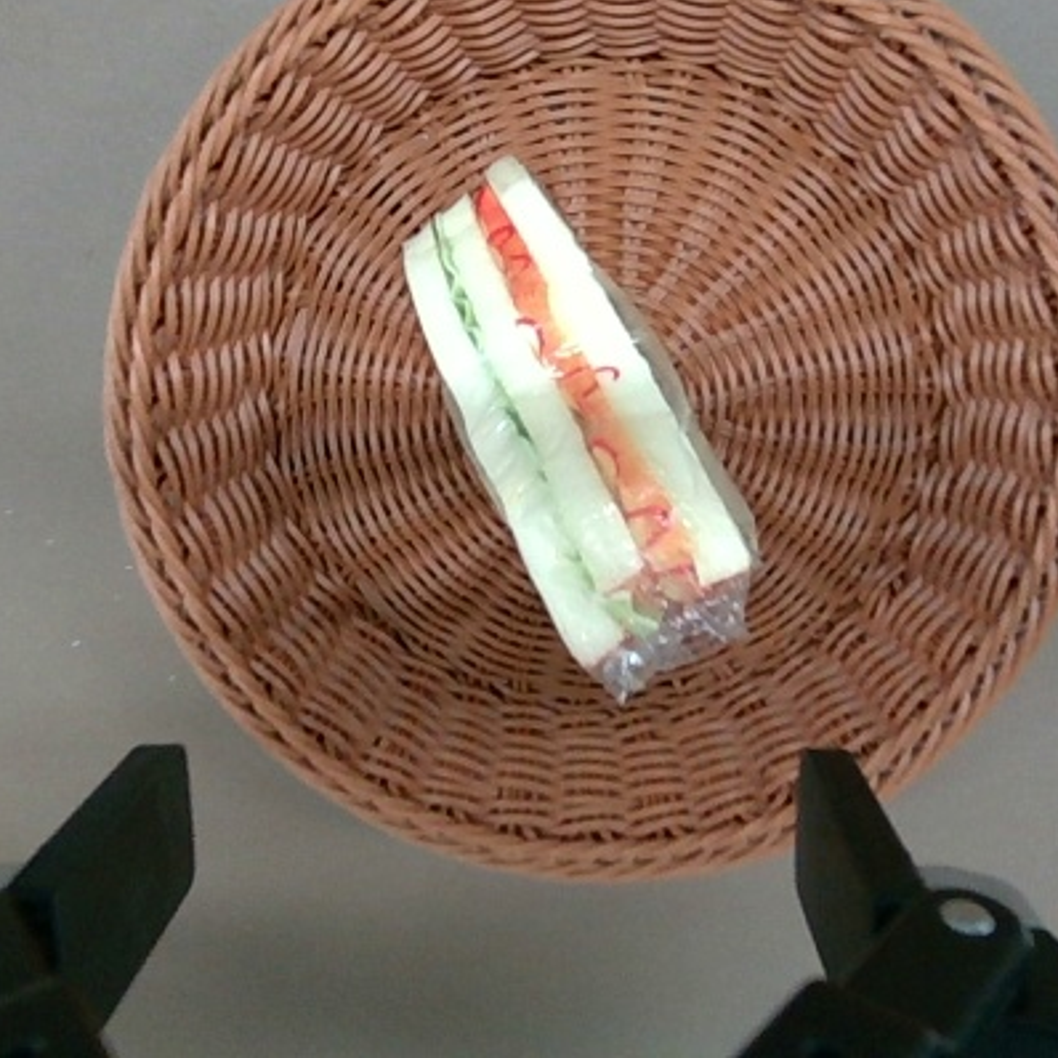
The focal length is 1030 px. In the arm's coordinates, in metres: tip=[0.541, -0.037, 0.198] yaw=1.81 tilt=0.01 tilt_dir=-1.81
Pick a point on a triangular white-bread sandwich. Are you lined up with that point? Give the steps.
Triangular white-bread sandwich: pixel (634, 532)
Spot straight below the gripper: (528, 611)
Gap right in the image ~ 0.024 m
Gap up in the image ~ 0.018 m
Image right, in the arm's axes = (cos(yaw), sin(yaw)) = (cos(1.81), sin(1.81)) = (-0.237, 0.972)
Image up, in the arm's axes = (-sin(yaw), cos(yaw)) = (-0.972, -0.237)
Move = gap right * image right + gap up * image up = 0.024 * (-0.237, 0.972) + 0.018 * (-0.972, -0.237) = (-0.023, 0.019) m
New position = tip + move = (0.541, -0.037) + (-0.023, 0.019) = (0.518, -0.018) m
Distance to move = sqrt((-0.023)**2 + 0.019**2) = 0.030 m
Lined up (within 0.02 m)? 0.030 >= 0.02, so no
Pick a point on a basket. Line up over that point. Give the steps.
Basket: pixel (793, 155)
Spot straight below the gripper: (528, 611)
Gap right in the image ~ 0.080 m
Gap up in the image ~ 0.112 m
Image right, in the arm's axes = (cos(yaw), sin(yaw)) = (cos(1.81), sin(1.81)) = (-0.237, 0.972)
Image up, in the arm's axes = (-sin(yaw), cos(yaw)) = (-0.972, -0.237)
Move = gap right * image right + gap up * image up = 0.080 * (-0.237, 0.972) + 0.112 * (-0.972, -0.237) = (-0.128, 0.051) m
New position = tip + move = (0.541, -0.037) + (-0.128, 0.051) = (0.413, 0.014) m
Distance to move = sqrt((-0.128)**2 + 0.051**2) = 0.138 m
Lined up before moving (within 0.02 m)? 0.138 >= 0.02, so no
